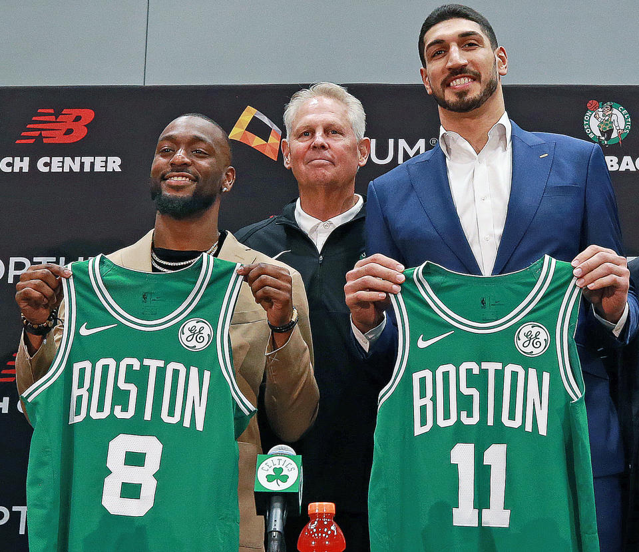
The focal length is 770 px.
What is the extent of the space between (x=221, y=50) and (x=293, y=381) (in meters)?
1.85

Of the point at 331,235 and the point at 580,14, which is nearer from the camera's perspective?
the point at 331,235

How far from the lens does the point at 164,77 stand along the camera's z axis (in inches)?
136

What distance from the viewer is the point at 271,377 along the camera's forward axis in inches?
86.3

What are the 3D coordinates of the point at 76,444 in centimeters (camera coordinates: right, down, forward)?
(-62, 43, 195)

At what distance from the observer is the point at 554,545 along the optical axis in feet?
5.89

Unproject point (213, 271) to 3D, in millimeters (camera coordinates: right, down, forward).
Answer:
(-285, -13, 2066)

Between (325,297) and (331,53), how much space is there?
1347mm

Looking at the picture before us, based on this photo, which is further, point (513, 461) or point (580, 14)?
point (580, 14)

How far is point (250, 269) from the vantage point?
2.07m

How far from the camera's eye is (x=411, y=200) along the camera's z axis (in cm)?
232

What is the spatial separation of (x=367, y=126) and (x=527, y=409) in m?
1.47

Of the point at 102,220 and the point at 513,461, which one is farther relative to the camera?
the point at 102,220

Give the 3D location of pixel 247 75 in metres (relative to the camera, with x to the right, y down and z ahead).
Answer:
(-0.32, -0.90, 3.43)

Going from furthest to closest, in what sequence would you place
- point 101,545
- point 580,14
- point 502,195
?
point 580,14 → point 502,195 → point 101,545

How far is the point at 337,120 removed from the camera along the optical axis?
2697 mm

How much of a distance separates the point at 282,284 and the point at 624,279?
2.89 feet

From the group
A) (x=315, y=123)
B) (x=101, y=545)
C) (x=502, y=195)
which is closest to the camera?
(x=101, y=545)

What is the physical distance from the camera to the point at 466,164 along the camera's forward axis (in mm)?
2359

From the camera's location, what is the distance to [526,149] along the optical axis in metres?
2.31

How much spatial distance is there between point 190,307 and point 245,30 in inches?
72.2

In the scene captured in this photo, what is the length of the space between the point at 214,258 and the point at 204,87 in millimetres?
1247

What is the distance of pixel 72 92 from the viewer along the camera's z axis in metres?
3.11
